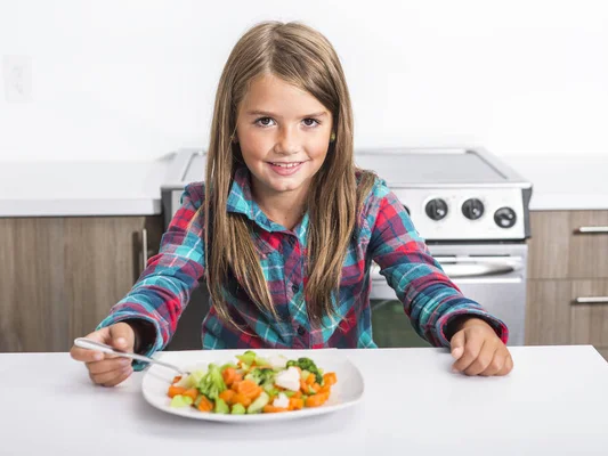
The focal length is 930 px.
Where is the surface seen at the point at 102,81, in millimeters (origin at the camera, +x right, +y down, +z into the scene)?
(-581, -422, 2665)

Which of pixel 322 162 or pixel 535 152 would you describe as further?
pixel 535 152

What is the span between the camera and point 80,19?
262cm

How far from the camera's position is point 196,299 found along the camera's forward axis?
2.25m

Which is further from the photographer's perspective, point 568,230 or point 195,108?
point 195,108

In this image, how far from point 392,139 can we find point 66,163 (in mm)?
956

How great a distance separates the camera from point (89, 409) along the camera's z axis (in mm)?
1053

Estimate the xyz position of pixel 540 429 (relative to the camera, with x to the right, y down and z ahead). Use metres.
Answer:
(0.25, 0.22, 1.00)

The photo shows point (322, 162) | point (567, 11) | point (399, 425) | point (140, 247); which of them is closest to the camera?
point (399, 425)

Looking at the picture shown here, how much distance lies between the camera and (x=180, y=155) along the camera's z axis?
2579 millimetres

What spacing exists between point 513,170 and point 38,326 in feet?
4.16

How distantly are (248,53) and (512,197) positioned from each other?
99cm

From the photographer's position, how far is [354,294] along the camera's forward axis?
1.60 meters

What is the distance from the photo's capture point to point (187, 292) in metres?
1.43

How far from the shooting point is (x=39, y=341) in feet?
7.56

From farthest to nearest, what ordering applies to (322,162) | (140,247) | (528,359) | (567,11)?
(567,11)
(140,247)
(322,162)
(528,359)

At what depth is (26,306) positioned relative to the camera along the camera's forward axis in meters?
2.27

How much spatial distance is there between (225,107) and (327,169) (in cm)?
20

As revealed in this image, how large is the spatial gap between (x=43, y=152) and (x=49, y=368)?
5.33ft

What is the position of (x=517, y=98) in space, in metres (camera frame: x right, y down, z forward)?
(0.63, -0.38, 2.72)

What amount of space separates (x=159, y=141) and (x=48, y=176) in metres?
0.36

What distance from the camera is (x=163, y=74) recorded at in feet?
8.76

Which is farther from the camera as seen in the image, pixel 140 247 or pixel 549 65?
pixel 549 65
